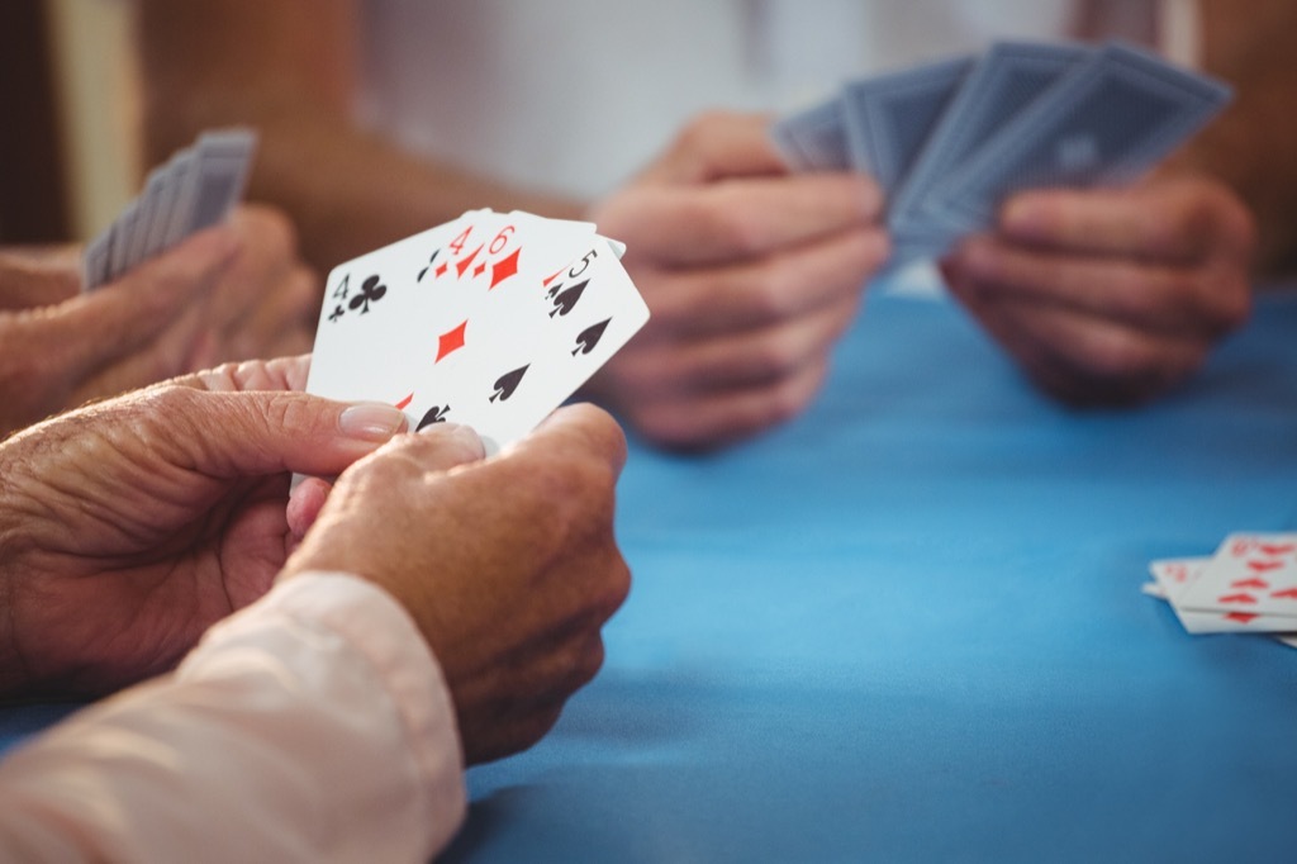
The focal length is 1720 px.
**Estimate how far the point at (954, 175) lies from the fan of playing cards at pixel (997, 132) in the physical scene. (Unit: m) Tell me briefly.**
approx 0.022 m

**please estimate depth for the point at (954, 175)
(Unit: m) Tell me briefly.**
Approximately 0.615 m.

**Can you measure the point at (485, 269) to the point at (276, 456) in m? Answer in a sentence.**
That's roughly 0.070 m.

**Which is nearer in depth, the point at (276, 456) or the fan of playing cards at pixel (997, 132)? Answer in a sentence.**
The nearer one is the point at (276, 456).

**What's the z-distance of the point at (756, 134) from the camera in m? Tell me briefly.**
Roughly 0.658 m.

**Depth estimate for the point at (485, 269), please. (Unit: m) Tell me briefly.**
Roughly 0.427 m.

